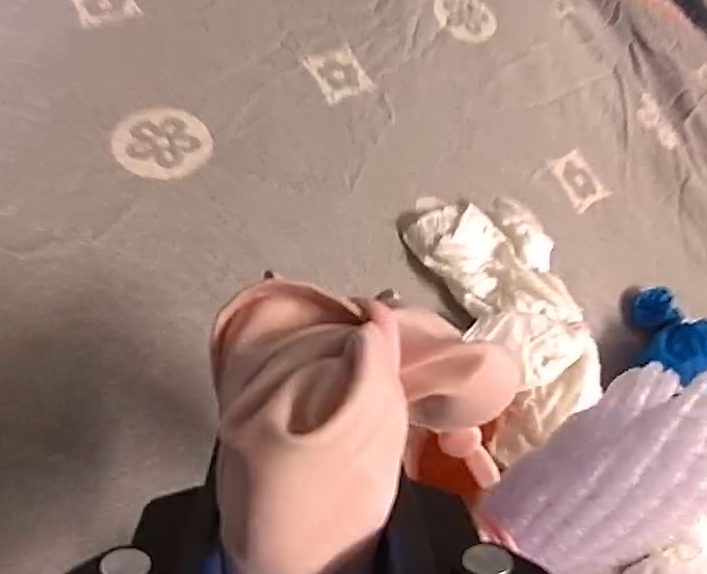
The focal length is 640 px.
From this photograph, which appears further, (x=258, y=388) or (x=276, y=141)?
(x=276, y=141)

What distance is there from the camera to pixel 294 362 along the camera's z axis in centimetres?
10.3

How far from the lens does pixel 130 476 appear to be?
17.8 cm

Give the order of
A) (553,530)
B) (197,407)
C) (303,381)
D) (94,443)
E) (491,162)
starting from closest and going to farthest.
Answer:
1. (303,381)
2. (553,530)
3. (94,443)
4. (197,407)
5. (491,162)

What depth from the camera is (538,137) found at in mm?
357

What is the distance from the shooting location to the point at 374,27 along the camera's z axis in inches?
14.13

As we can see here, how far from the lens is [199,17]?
1.044 feet

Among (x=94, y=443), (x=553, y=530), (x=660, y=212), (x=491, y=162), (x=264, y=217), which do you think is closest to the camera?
(x=553, y=530)

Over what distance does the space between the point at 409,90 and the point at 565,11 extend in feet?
0.698

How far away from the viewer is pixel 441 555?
84mm

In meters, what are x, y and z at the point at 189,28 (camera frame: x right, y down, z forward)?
(-0.085, -0.137, 0.311)

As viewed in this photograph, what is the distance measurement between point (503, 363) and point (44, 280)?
0.534ft

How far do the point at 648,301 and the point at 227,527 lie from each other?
0.274 metres

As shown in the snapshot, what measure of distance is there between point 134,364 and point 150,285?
3.3cm

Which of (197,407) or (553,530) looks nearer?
(553,530)

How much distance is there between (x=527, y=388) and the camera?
236mm

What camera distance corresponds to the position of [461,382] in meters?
0.114

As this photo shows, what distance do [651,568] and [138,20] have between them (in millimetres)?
327

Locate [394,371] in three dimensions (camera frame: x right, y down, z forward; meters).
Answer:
(0.007, 0.014, 0.104)

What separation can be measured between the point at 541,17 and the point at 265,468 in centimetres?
43.8

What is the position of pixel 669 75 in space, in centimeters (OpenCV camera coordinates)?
(26.1, -17.1, 45.9)

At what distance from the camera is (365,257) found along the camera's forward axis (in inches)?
10.42

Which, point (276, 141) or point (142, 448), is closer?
point (142, 448)
